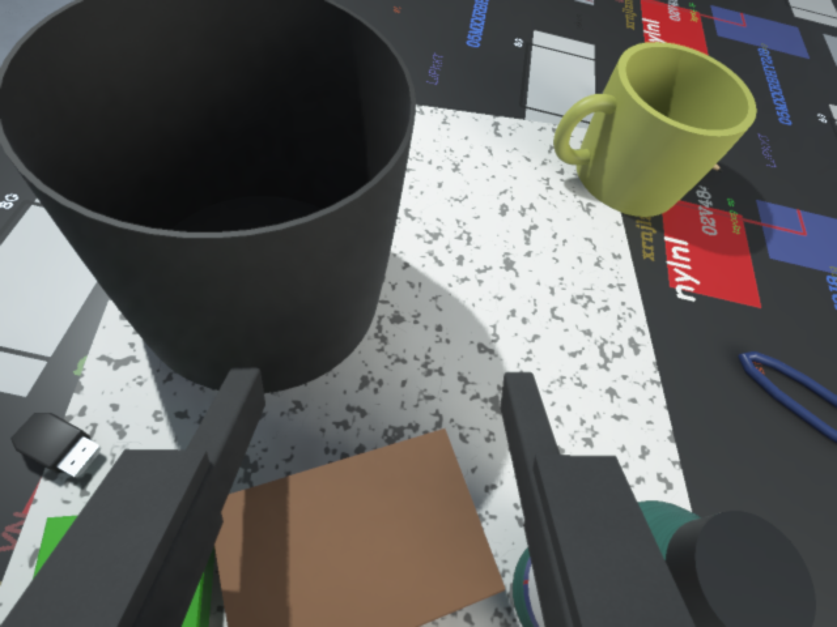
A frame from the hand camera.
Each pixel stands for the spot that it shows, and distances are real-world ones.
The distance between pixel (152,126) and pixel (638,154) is 26 centimeters.
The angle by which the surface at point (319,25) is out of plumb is 0 deg.
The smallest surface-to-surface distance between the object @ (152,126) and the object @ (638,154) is 13 centimeters.
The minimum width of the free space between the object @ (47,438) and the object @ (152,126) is 4 centimeters.
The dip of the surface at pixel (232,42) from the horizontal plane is 90 deg.
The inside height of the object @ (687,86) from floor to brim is 7 centimeters.
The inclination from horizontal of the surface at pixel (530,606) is 90 deg.
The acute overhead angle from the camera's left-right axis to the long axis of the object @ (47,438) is 25 deg.
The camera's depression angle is 59 deg.
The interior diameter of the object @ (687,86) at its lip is 7 centimeters.
